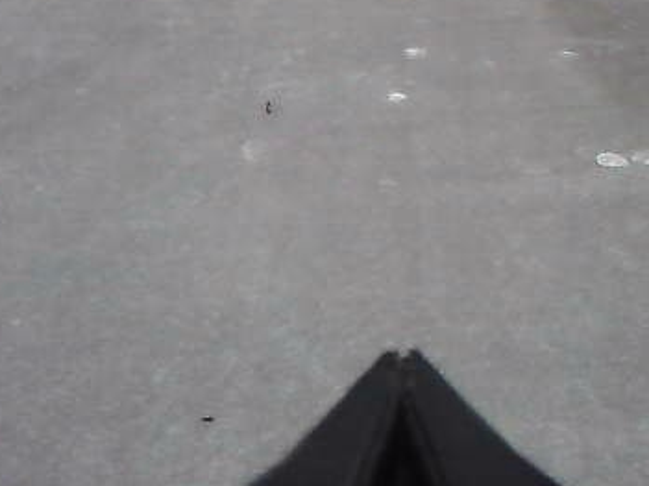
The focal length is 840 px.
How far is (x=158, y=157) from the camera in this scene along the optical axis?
0.449 meters

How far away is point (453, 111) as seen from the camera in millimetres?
477

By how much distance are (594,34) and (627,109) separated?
119mm

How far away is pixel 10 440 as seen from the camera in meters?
0.294

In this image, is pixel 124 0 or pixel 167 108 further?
pixel 124 0

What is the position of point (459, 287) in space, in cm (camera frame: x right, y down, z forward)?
(5.6, 1.9, 34.5)

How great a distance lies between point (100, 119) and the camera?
0.490 meters

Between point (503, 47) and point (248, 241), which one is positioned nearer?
point (248, 241)

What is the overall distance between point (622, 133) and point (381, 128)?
13.3cm

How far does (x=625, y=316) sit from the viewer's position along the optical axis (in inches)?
12.78

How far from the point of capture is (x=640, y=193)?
1.300ft

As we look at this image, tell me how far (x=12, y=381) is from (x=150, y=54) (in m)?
0.306

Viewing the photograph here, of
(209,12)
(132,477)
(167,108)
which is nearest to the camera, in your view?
(132,477)

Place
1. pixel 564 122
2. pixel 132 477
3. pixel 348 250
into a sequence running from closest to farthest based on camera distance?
pixel 132 477 < pixel 348 250 < pixel 564 122

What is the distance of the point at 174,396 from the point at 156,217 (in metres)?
0.120

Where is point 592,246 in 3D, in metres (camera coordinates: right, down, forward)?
(0.118, 0.002, 0.363)

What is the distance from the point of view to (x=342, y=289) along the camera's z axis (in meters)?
0.349

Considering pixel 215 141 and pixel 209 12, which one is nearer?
pixel 215 141

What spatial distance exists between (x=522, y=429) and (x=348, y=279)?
0.342ft

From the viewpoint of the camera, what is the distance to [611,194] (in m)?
0.396

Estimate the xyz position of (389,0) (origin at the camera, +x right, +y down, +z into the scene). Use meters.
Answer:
(0.050, -0.188, 0.641)

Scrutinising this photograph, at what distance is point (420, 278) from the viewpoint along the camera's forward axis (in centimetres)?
35.3

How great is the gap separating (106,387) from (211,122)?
207mm
